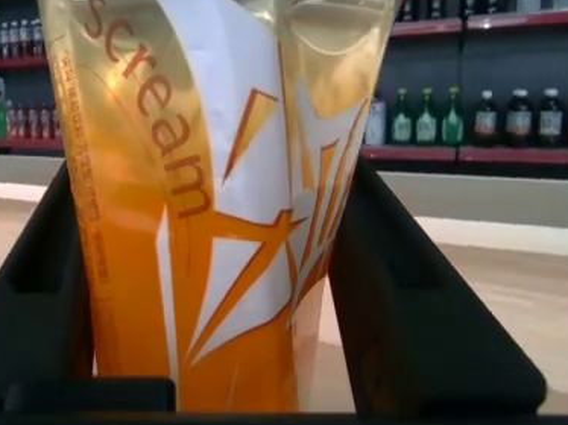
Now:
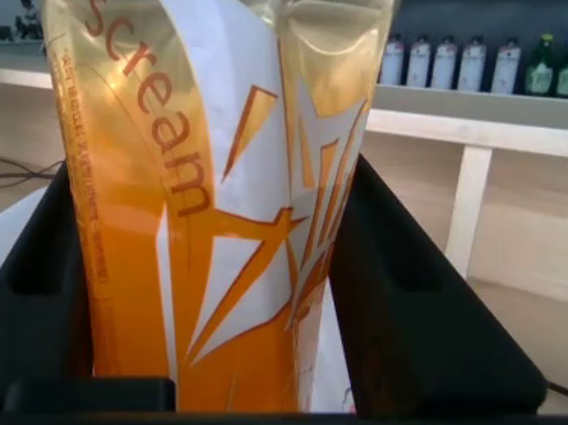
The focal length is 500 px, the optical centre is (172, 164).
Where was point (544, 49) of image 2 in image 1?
[401, 102]
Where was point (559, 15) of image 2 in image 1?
[413, 72]
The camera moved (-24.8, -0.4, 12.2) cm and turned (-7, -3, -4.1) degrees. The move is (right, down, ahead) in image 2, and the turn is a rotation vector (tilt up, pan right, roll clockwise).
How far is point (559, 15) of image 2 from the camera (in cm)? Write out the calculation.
In image 1: (413, 72)
Lens distortion: small
Corrected for the turn = (413, 72) rotated by (7, 3, 4.1) degrees = (462, 23)
Parallax in x = 462 - 559 = -97 px
Pixels from centre = 462 - 172 = 290 px
Depth = (focal length × move right - pixels from centre × move ahead) / parallax = (500 × (-24.8) - 290 × 12.2) / (-97) = (-12400 - 3538) / (-97) = -15938 / (-97) = 164.3 cm
